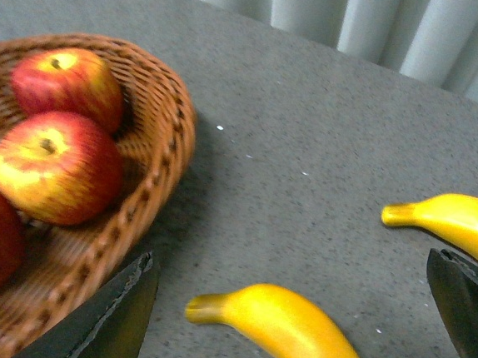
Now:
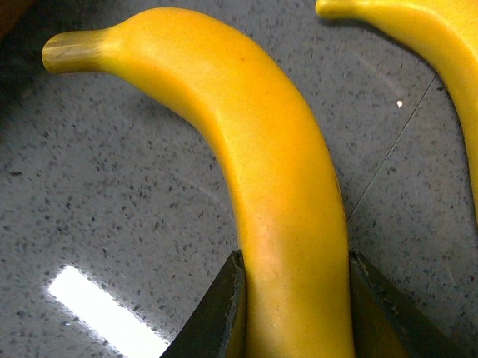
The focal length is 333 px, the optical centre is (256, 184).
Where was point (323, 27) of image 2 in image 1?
[387, 229]
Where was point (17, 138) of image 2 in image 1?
[142, 347]
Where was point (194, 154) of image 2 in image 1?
out of view
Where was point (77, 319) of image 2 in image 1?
out of view
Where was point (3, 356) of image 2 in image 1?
out of view
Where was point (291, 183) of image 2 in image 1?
out of view
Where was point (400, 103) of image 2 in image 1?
hidden
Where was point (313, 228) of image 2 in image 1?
out of view
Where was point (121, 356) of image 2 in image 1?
out of view
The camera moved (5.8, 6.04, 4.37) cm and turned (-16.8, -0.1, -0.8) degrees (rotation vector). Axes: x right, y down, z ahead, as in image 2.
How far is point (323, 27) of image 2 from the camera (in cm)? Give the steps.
In image 1: (387, 229)
Lens distortion: small
With the camera's turn undone = (387, 229) rotated by (16.8, 0.1, 0.8) degrees = (388, 132)
Shift in y = 132 - 27 = 105 px
Pixels from centre = 132 - 184 = -52 px
Depth = (focal length · move down - pixels from centre · move ahead) / shift = (333 · 6.04 - (-52) · 4.37) / 105 = (2011.32 - (-227.24)) / 105 = 2238.56 / 105 = 21.3 cm
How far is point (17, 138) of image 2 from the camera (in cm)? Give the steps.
In image 1: (142, 347)
Lens distortion: small
With the camera's turn undone = (142, 347) rotated by (16.8, 0.1, 0.8) degrees = (151, 237)
Shift in x = 151 - 17 = 134 px
Pixels from centre = 151 - 256 = -105 px
Depth = (focal length · move right - pixels from centre · move ahead) / shift = (333 · 5.8 - (-105) · 4.37) / 134 = (1931.4 - (-458.85)) / 134 = 2390.25 / 134 = 17.8 cm
